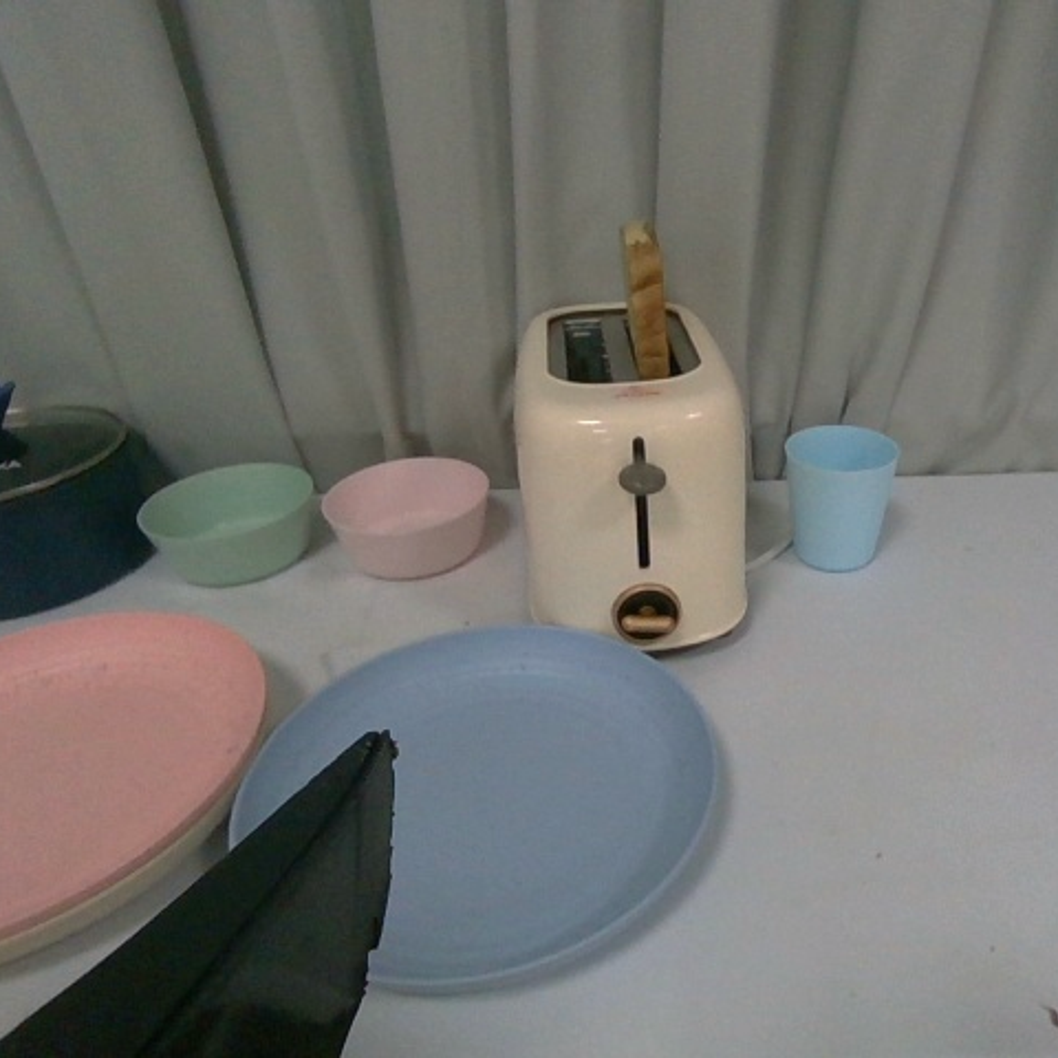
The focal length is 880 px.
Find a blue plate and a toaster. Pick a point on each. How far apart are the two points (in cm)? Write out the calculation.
Blue plate: at (554, 761), depth ~ 45.7 cm
Toaster: at (633, 486), depth ~ 45.4 cm
Offset across the image ~ 14.9 cm
Depth offset = 45.7 - 45.4 = 0.3 cm
Distance = sqrt(offset across the image**2 + depth offset**2) = sqrt(14.9**2 + 0.3**2) = 14.9 cm
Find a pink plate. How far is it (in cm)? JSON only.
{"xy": [100, 737], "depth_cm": 47.9}
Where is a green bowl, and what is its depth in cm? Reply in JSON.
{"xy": [217, 508], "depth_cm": 67.2}
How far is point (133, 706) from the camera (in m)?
0.499
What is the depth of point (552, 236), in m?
0.599
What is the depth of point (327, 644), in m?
0.561
